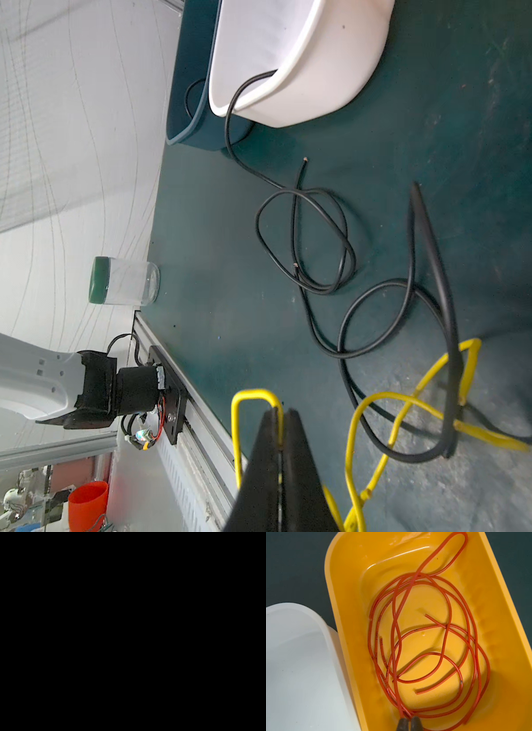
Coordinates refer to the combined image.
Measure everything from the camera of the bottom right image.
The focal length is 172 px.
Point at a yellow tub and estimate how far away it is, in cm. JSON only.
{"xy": [517, 683], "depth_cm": 17.0}
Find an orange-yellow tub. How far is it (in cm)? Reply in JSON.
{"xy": [510, 632], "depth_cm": 16.4}
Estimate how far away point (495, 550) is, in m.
0.236
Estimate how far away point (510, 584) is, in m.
0.228
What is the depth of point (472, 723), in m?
0.195
